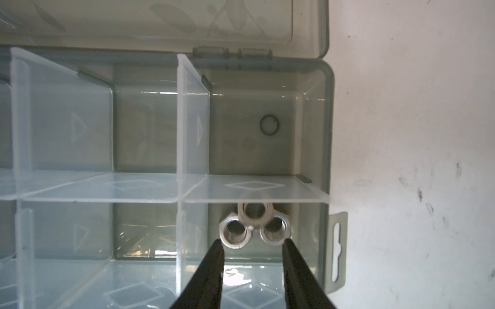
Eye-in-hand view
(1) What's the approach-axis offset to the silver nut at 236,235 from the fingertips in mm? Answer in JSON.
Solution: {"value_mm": 29}
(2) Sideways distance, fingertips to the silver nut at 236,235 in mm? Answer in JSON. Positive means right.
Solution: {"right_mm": -11}
